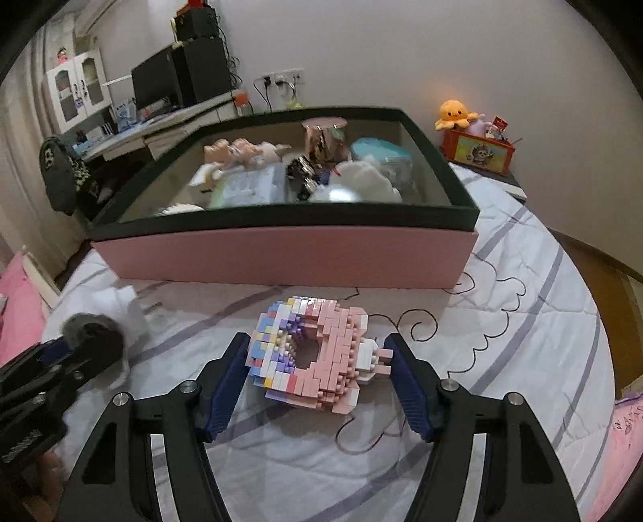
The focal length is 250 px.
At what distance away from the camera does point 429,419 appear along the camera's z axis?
0.203 ft

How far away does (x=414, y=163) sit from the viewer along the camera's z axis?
20.2 centimetres

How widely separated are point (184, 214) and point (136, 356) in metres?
0.10

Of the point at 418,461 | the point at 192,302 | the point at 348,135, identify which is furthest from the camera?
the point at 348,135

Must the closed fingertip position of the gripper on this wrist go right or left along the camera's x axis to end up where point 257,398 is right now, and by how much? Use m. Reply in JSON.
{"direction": "left", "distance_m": 0.030}

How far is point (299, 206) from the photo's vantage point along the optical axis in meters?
0.11

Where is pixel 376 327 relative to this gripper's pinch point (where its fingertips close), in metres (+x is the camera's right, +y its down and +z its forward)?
(0.032, -0.008, 0.001)

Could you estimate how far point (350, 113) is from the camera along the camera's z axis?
257 mm

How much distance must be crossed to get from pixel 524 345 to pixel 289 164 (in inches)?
8.97

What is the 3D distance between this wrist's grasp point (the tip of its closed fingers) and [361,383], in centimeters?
3.6

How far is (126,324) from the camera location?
105mm

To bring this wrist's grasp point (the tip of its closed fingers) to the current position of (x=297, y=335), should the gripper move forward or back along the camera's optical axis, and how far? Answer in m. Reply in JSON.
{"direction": "back", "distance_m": 0.018}

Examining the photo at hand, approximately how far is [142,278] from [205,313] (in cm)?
7.9

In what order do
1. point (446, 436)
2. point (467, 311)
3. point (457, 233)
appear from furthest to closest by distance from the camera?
1. point (467, 311)
2. point (457, 233)
3. point (446, 436)

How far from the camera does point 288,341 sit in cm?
10.8

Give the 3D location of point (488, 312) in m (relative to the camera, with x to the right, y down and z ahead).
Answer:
(0.105, 0.023, 0.124)

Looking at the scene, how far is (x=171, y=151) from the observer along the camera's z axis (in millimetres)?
234

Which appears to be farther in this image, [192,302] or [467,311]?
[192,302]

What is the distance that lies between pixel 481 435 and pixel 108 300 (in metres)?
0.21

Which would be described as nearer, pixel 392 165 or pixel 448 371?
pixel 448 371

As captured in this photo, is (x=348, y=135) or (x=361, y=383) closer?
(x=361, y=383)

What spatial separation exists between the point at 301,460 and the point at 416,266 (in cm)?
11.4

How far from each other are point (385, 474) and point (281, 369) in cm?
6.8

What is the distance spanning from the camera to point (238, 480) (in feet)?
0.27

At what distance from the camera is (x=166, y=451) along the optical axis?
44 millimetres

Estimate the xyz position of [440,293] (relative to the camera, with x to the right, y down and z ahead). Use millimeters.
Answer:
(76, 11, 139)

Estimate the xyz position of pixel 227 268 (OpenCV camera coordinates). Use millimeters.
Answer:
(-55, -4, 146)
